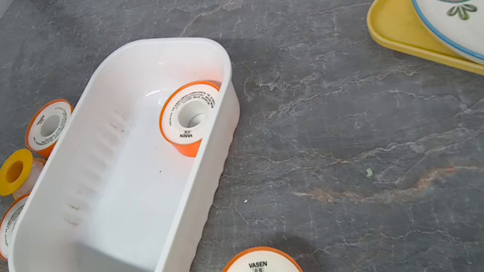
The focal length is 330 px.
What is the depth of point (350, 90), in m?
0.31
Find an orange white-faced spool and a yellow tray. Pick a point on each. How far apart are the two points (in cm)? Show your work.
Orange white-faced spool: at (186, 115), depth ≈ 33.4 cm
Yellow tray: at (398, 31), depth ≈ 30.3 cm
Offset in the image plane ≈ 21.0 cm
Depth offset = 33.4 - 30.3 = 3.1 cm
Distance = √(offset in the image plane² + depth offset²) = √(21.0² + 3.1²) = 21.2 cm
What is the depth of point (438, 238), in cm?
23.1
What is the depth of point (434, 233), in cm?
23.4
